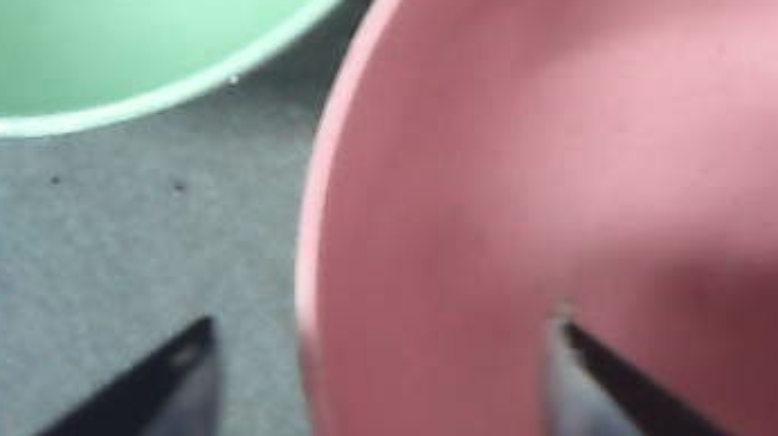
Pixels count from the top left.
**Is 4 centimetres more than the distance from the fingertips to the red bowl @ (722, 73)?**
no

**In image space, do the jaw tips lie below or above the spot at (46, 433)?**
above

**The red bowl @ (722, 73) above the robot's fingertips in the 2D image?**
yes

